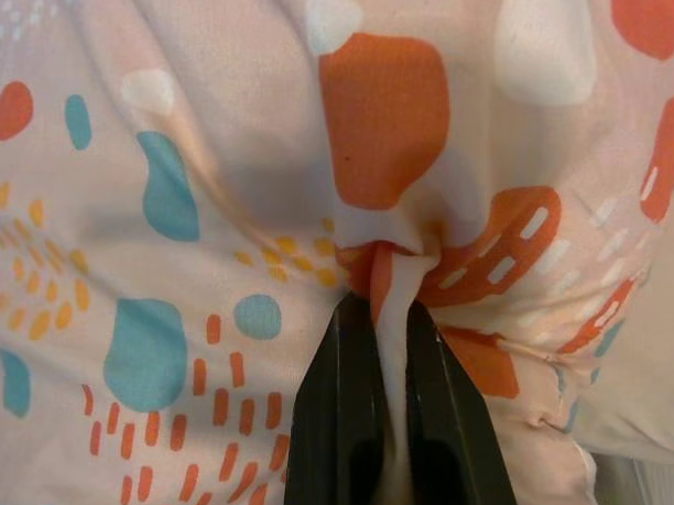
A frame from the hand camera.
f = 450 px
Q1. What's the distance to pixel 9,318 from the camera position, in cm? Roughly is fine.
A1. 12 centimeters

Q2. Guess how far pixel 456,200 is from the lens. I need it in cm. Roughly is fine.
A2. 8 centimeters

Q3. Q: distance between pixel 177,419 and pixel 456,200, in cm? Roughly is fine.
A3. 8 centimeters

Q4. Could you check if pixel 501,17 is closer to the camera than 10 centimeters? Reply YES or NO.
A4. YES

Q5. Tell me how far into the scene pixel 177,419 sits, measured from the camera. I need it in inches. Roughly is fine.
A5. 4 inches

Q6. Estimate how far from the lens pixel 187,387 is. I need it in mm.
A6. 105 millimeters

